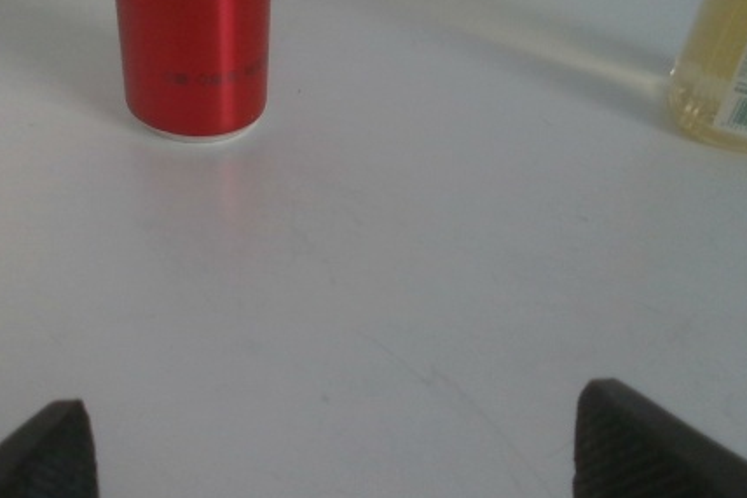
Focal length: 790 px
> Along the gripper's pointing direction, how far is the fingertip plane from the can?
19.8 cm more.
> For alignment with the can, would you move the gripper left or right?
I'm going with left.
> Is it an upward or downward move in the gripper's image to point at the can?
Needs to go up.
